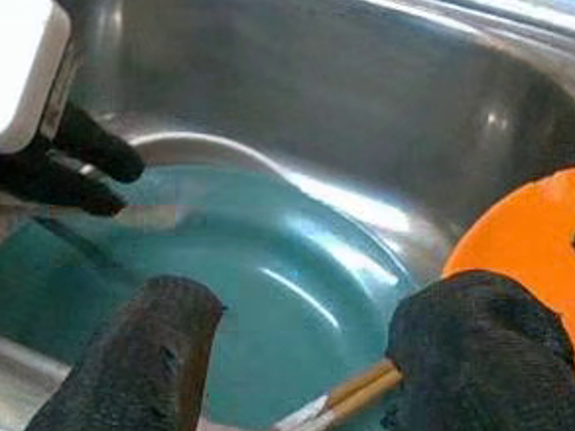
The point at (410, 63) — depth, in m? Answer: 0.512 meters
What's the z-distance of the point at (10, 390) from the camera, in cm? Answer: 19.5 centimeters
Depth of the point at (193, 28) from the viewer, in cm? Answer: 54.7 centimeters
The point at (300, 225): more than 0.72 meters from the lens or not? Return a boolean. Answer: False
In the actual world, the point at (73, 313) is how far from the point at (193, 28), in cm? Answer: 24.2 centimeters
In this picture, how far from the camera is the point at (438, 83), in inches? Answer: 19.9 inches
